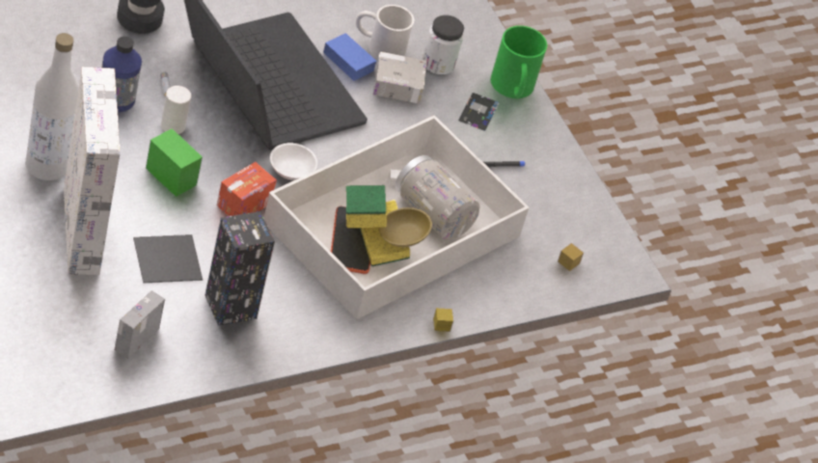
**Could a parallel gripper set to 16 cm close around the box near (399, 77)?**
yes

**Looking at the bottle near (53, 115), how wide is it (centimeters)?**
approx. 7 cm

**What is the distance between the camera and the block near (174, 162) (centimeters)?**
approx. 490 cm

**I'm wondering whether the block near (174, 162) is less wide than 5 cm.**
no

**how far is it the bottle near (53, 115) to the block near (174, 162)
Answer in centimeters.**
approx. 23 cm

